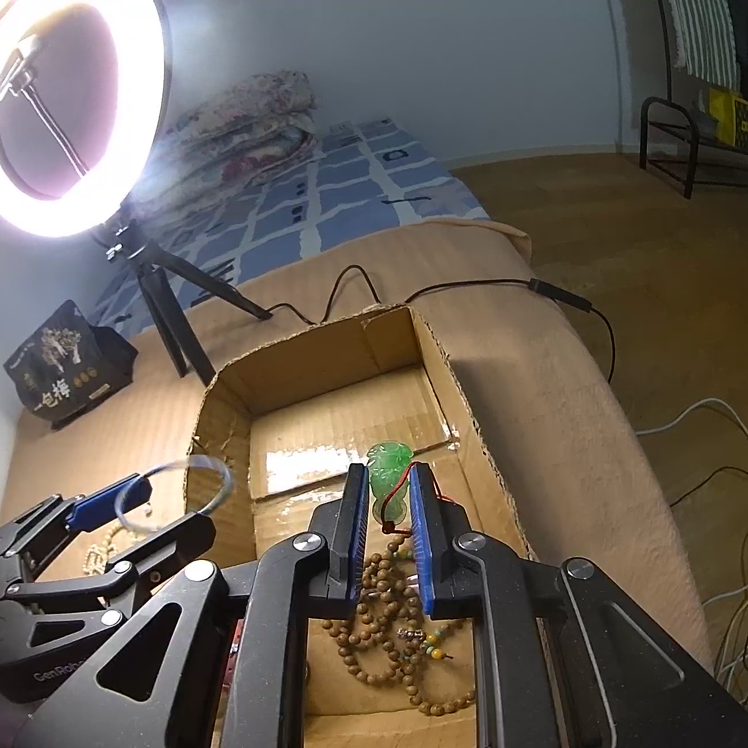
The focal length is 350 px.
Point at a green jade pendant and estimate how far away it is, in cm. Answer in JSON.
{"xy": [389, 469], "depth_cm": 12.1}
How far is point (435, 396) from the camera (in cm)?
25.2
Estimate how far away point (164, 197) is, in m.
0.779
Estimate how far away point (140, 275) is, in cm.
24.7
